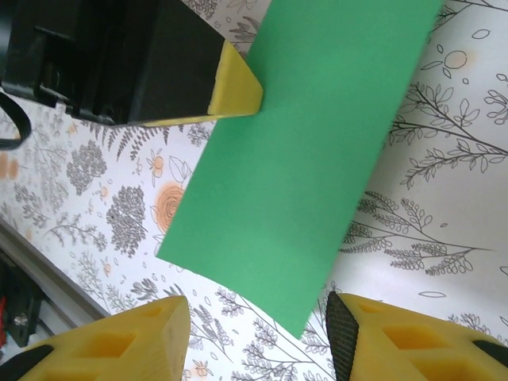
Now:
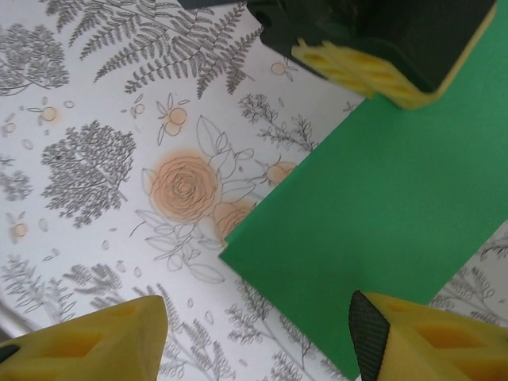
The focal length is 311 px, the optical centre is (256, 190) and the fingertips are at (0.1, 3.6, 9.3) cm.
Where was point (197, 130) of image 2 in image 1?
[170, 167]
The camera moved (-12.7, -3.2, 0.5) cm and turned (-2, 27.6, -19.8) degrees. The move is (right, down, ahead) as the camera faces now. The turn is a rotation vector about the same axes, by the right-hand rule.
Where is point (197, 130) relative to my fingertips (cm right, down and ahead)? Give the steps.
Same point in image 1: (170, 167)
Lens distortion: small
With the camera's turn undone = (170, 167) rotated by (2, -27.6, 19.8) degrees = (-10, 80)
Parallax in x = -10 - 197 = -207 px
Pixels from centre = -10 - 256 = -266 px
Depth = (focal length * move right - pixels from centre * move ahead) / parallax = (311 * (-12.7) - (-266) * 0.5) / (-207) = (-3949.7 - (-133)) / (-207) = -3816.7 / (-207) = 18.4 cm
Right of the camera = (x - centre x) * depth / focal length = (197 - 256) * 18.4 / 311 = -3.5 cm
Down from the camera = (y - centre y) * depth / focal length = (130 - 190) * 18.4 / 311 = -3.5 cm
Offset = (right, down, depth) - fingertips = (-3.5, -3.5, 18.4) - (0.1, 3.6, 9.3) = (-3.6, -7.1, 9.1) cm
Would closing now pinch that exact spot? no
